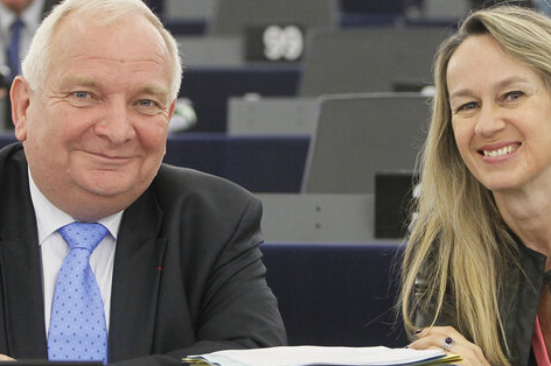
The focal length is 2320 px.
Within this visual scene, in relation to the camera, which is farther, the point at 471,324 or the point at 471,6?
the point at 471,6

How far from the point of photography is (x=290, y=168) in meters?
6.29

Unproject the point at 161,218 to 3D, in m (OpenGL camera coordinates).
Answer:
(-0.18, -0.06, -3.68)

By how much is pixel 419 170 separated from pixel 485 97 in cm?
116

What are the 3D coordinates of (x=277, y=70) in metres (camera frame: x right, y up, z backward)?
(0.01, 0.40, -8.18)

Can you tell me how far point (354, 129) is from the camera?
5.58 metres

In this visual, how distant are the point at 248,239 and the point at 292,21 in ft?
20.9

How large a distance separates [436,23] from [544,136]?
632cm

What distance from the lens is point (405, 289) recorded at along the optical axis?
386 cm

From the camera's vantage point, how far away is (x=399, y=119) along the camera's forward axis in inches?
219

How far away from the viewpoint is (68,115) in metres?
3.47

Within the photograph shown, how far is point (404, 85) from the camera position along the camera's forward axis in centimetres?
636

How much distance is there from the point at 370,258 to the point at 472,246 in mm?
678

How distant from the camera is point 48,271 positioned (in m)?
3.60

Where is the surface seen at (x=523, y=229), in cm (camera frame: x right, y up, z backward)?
(41, -8, -385)

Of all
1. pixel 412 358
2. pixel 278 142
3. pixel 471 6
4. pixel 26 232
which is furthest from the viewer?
pixel 471 6

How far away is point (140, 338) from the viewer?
3.54m

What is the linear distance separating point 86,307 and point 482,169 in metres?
0.68

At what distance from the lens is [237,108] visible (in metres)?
6.82

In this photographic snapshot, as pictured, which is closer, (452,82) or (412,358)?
(412,358)

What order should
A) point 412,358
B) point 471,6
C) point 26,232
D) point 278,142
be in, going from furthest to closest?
point 471,6
point 278,142
point 26,232
point 412,358

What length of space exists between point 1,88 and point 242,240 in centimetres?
344
